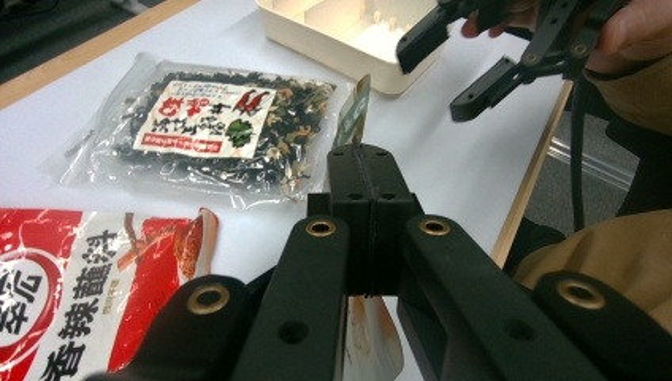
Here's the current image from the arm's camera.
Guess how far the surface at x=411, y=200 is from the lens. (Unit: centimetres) That's 8.6 centimetres.
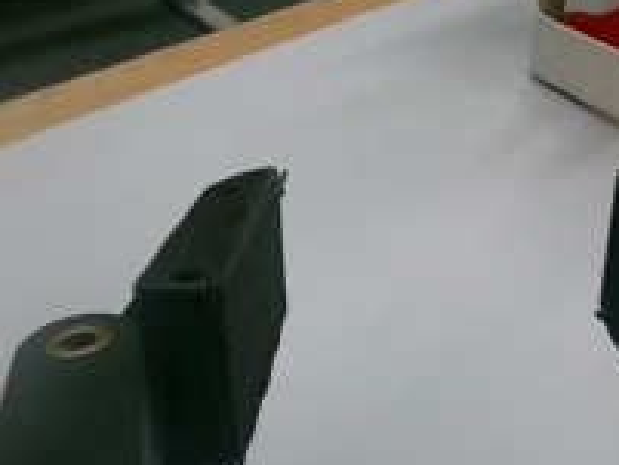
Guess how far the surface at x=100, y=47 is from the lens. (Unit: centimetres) That's 184.1 centimetres.
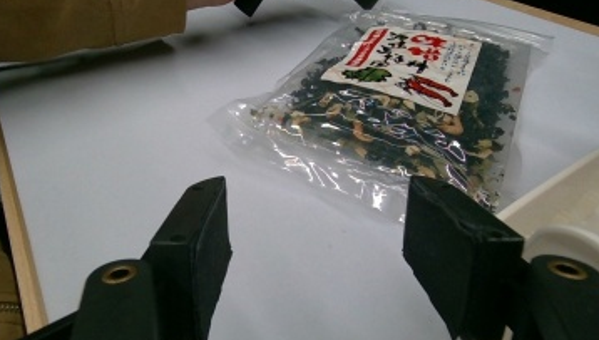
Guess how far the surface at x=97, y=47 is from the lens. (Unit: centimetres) That's 33.0 centimetres.
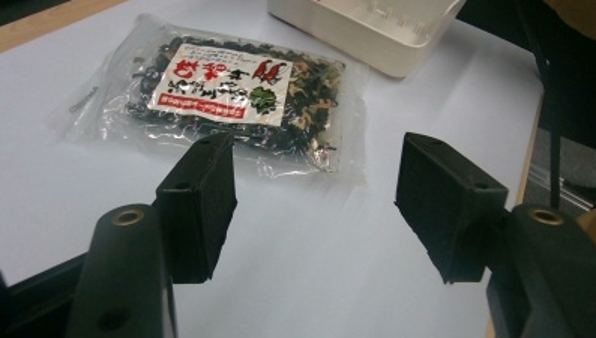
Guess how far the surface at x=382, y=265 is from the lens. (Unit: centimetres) That's 25.5 centimetres.
